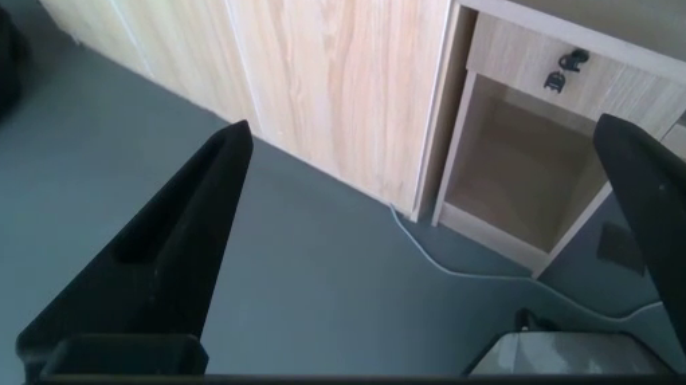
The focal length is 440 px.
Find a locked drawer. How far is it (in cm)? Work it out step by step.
Position in the image: (516, 55)
Edge pixels: (472, 42), (676, 117)
Apparent size = √((676 − 472)² + (117 − 42)²) = 217 px
Physical size ≈ 29.2 cm
Distance from the camera = focal length × physical size / apparent size = 440 × 29.2 / 217 = 59.2 cm
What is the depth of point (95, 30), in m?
1.23
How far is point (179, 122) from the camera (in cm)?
134.7
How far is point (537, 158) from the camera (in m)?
1.13
